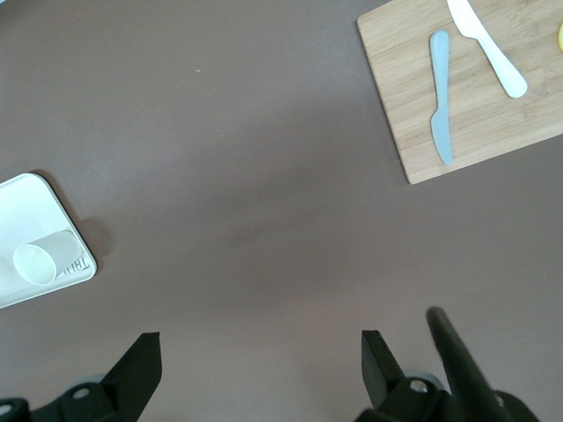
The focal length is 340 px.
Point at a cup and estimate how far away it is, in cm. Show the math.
Position in the image: (38, 263)
Edges: (41, 238), (56, 276)
Size in the image = √((56 − 41)² + (276 − 238)²) = 41 px
True size ≈ 6.8 cm
Distance = focal length × true size ÷ size in the image = 340 × 6.8 ÷ 41 = 56.4 cm
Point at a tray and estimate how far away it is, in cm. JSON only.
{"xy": [18, 211], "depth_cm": 62.3}
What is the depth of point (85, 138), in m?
0.558
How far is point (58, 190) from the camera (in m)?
0.600
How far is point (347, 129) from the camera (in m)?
0.494
